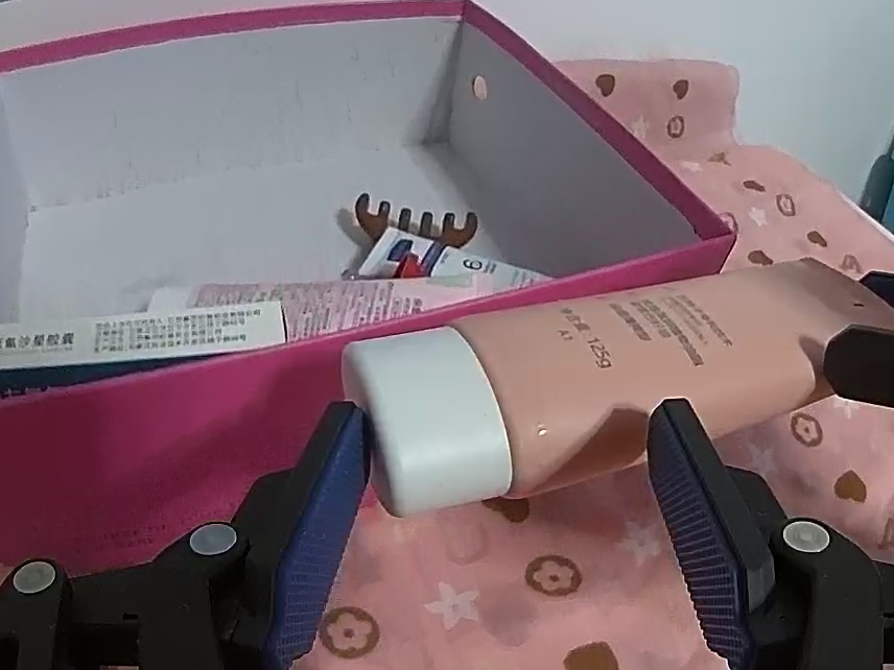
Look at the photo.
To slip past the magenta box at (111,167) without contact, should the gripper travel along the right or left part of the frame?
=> right
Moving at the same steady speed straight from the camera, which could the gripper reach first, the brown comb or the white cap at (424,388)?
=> the white cap
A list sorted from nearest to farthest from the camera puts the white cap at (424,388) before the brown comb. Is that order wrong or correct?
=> correct
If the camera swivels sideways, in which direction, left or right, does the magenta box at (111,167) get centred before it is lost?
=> left
